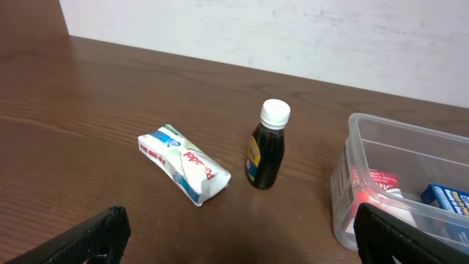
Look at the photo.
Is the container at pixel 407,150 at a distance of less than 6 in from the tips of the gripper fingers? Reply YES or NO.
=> NO
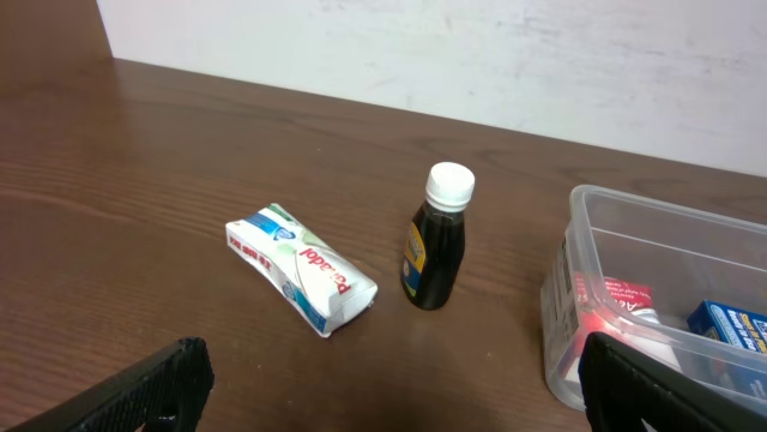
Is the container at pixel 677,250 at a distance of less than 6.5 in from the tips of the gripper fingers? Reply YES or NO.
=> NO
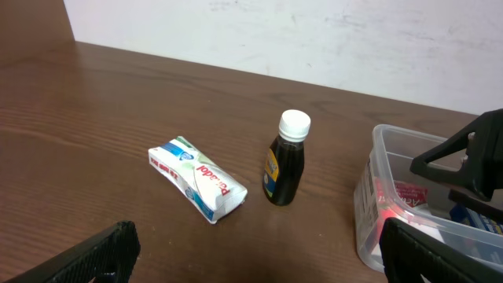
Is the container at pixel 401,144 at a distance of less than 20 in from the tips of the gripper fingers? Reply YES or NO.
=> YES
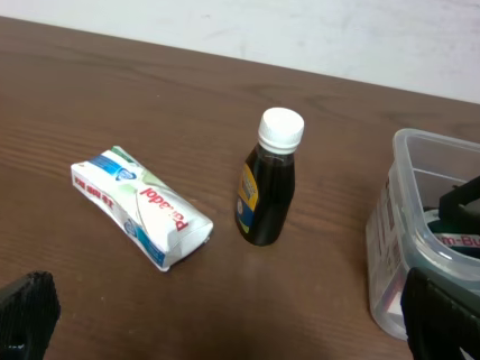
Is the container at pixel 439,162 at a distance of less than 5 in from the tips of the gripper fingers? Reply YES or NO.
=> NO
